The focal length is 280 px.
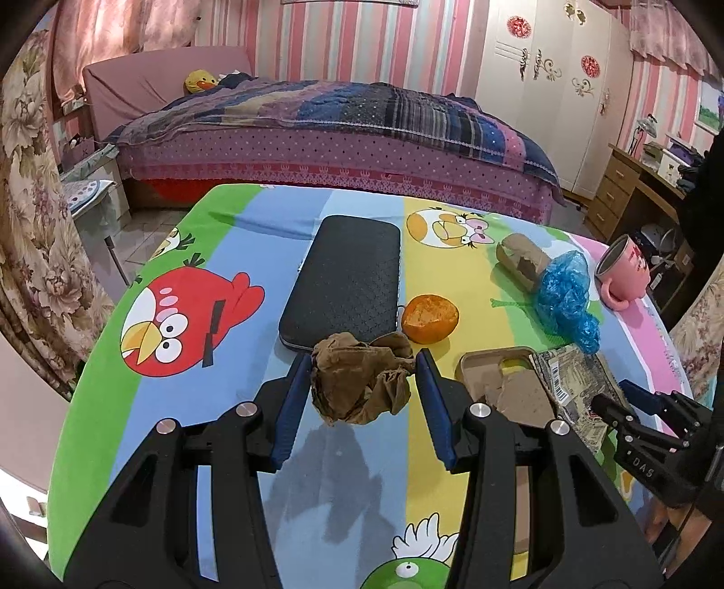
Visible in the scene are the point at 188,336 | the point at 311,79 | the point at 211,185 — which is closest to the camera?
the point at 188,336

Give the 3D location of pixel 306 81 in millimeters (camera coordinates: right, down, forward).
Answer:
(-498, -1856, 1983)

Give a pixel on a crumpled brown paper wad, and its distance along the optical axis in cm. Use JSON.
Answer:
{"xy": [362, 385], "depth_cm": 10.7}

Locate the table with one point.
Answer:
(217, 408)

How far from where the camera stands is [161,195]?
1.084 m

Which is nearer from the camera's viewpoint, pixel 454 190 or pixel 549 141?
pixel 454 190

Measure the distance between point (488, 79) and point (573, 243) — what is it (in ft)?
6.855

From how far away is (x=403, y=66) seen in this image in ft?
6.734

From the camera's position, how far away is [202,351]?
17.6cm

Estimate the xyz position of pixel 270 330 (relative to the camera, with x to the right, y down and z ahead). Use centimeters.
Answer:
(-6.7, 3.1, 19.7)

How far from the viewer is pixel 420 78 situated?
211.9cm

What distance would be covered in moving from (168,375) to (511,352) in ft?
0.842

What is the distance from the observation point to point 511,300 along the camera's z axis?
0.241m

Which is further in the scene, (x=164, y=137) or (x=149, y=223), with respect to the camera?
(x=149, y=223)

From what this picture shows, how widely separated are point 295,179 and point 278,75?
2240 mm

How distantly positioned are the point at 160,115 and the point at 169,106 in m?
0.390

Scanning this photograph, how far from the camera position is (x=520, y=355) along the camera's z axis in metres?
0.194

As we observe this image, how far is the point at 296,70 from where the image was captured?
7.066ft

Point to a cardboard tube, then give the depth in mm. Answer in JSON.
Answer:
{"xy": [521, 261], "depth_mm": 240}

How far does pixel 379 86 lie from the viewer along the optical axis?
1809 millimetres
